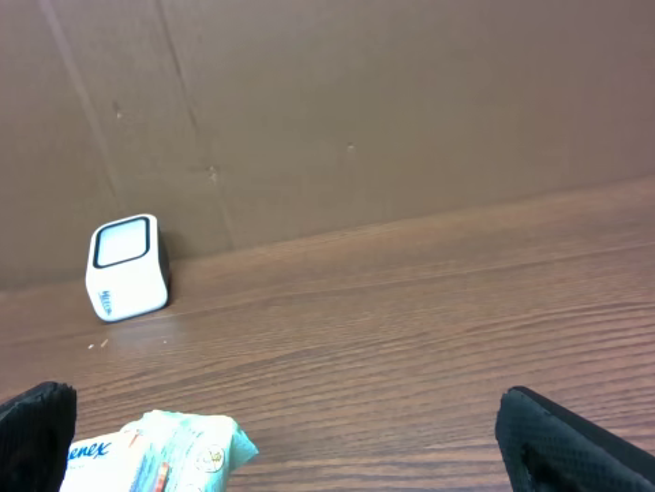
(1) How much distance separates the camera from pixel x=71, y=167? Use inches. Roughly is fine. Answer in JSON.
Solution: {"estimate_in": 23}
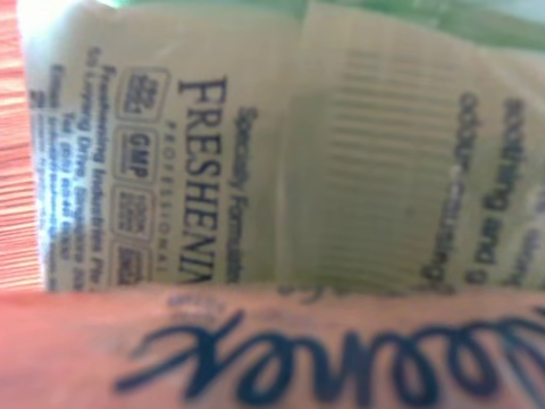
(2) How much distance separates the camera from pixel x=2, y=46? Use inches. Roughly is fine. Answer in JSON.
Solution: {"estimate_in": 7}
